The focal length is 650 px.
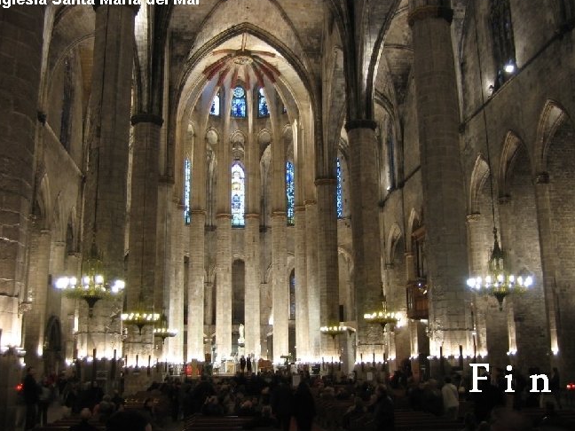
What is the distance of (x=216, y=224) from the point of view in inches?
1937

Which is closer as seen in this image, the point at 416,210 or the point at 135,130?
the point at 135,130

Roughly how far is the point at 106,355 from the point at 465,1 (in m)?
21.9

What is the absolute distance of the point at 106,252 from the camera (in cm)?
1626

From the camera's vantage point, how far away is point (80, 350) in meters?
15.6

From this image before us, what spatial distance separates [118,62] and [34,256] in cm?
1409

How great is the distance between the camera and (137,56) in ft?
91.0

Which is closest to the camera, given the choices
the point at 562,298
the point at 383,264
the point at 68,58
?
the point at 562,298

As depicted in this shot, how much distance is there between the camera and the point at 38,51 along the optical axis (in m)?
9.36

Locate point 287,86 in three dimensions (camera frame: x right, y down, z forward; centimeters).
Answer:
(3, -836, 4186)

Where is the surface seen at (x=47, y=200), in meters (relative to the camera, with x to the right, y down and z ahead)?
(-10.67, -0.65, 28.78)

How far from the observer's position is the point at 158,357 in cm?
2974

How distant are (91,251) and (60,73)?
16.9 meters

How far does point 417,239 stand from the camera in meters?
34.9

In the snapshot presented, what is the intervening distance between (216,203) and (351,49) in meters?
25.0

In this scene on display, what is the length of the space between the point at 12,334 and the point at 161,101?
20455 millimetres

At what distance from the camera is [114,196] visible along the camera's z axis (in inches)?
648

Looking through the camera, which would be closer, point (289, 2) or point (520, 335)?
point (520, 335)

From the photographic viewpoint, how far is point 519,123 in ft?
77.7

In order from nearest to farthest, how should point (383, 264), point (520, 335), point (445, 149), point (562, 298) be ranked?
1. point (445, 149)
2. point (562, 298)
3. point (520, 335)
4. point (383, 264)

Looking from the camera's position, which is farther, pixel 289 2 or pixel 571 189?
pixel 289 2

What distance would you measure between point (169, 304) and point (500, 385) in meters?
23.8

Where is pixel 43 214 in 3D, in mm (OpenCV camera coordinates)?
(-10868, -59, 28891)
